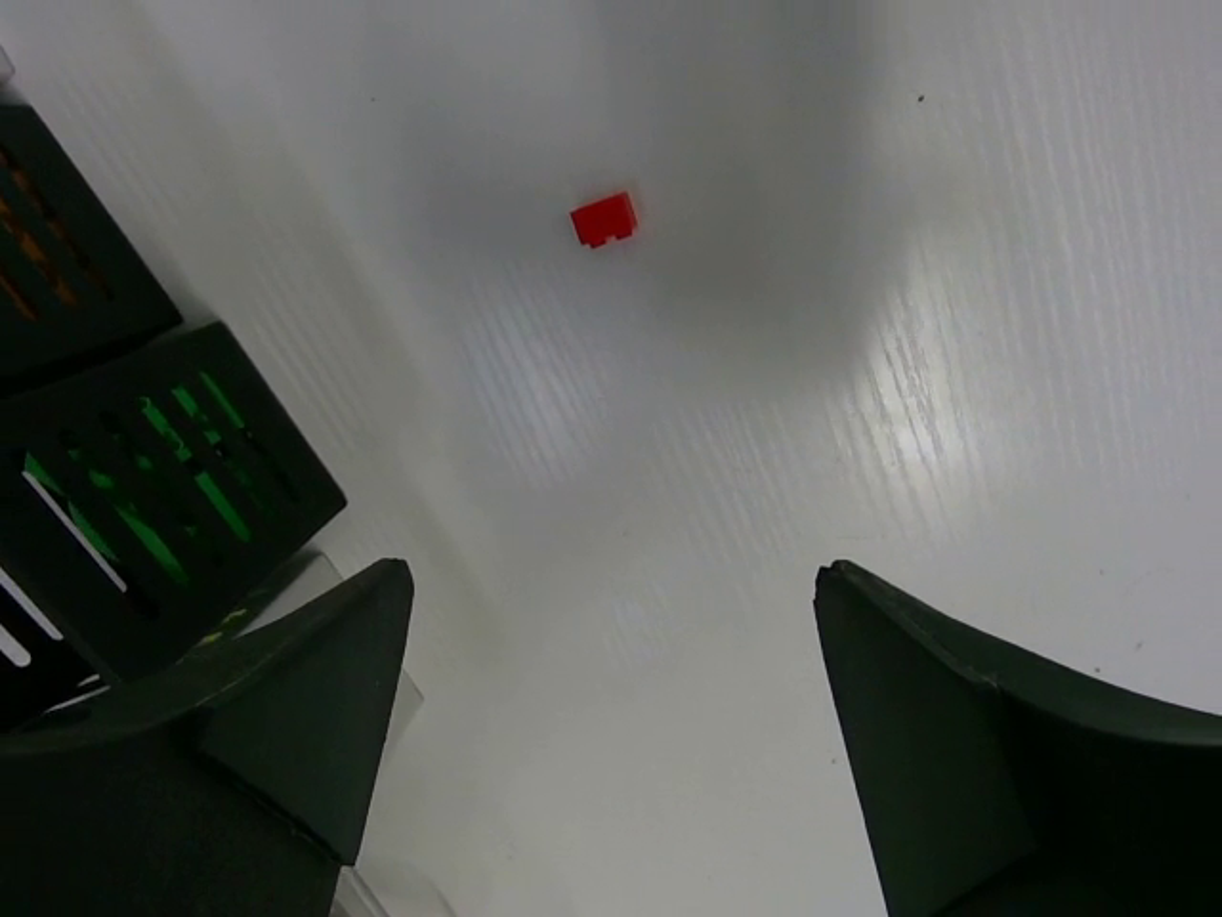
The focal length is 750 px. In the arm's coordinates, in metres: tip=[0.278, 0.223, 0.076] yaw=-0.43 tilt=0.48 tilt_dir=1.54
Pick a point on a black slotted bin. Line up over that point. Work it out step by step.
Black slotted bin: pixel (83, 300)
Going straight down, the gripper lands at: (672, 418)
Offset right in the image ≈ -0.173 m
Offset up in the image ≈ 0.036 m
Image right, in the arm's axes = (cos(yaw), sin(yaw)) = (cos(-0.43), sin(-0.43)) = (0.909, -0.417)
Image up, in the arm's axes = (-sin(yaw), cos(yaw)) = (0.417, 0.909)
Move = offset right * image right + offset up * image up = -0.173 * (0.909, -0.417) + 0.036 * (0.417, 0.909) = (-0.142, 0.105) m
Target = tip + move = (0.278, 0.223) + (-0.142, 0.105) = (0.136, 0.328) m
Length of the move = sqrt((-0.142)^2 + 0.105^2) = 0.177 m
Lined up already (within 0.02 m)? 0.177 >= 0.02, so no
